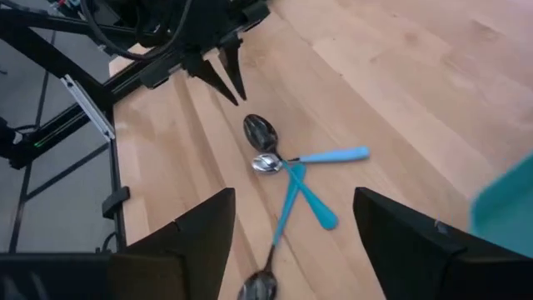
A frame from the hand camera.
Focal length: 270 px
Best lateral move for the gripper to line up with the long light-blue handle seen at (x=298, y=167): right.
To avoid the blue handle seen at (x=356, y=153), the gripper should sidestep left.
